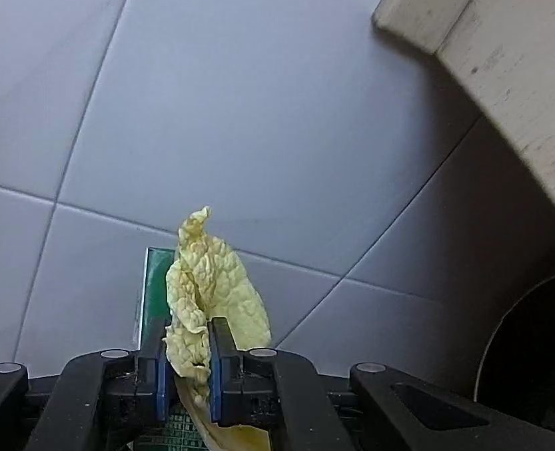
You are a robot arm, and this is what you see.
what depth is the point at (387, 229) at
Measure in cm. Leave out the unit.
41.0

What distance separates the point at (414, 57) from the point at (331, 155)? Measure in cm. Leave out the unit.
9.1

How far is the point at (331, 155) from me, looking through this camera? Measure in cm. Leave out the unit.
34.8

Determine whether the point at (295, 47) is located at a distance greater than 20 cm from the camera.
yes

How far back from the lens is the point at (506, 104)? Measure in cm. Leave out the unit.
22.5

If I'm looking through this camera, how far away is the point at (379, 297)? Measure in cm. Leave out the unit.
47.6

